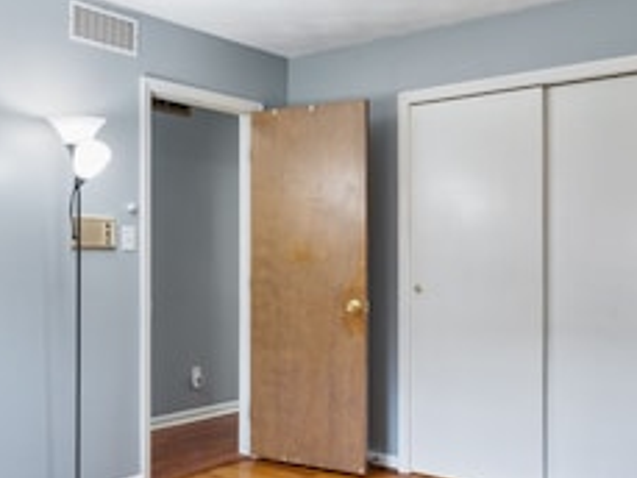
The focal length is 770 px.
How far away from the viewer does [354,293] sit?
4.10 meters

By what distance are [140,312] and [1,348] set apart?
29.2 inches

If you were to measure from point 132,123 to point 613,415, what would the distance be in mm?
2698

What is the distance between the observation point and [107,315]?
3681mm

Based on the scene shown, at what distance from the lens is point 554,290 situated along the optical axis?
12.1 ft

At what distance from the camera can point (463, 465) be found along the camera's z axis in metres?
3.95

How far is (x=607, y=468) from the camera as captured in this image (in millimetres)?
3505

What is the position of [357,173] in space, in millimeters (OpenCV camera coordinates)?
(212, -338, 4126)

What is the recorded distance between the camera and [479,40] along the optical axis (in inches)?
157

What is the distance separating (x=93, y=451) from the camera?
3.59 meters

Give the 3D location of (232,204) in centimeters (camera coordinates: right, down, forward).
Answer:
(-67, -25, 600)

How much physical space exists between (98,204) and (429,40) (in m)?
1.94

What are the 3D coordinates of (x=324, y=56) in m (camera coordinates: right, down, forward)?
(0.04, -1.07, 4.61)

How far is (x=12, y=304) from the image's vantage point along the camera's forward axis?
3.30m

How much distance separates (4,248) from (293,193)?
1630 mm

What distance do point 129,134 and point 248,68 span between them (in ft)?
3.25

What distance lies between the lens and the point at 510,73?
152 inches

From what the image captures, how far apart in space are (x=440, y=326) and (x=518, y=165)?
935mm
